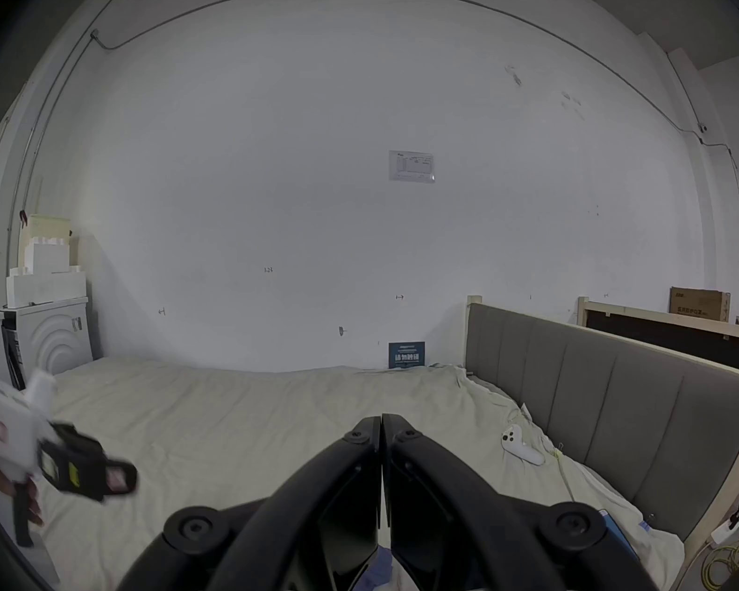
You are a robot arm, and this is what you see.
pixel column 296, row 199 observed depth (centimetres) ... 114
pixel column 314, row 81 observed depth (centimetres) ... 109
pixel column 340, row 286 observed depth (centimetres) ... 119
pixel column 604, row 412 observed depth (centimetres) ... 35
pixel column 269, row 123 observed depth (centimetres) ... 110
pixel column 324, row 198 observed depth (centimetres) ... 116
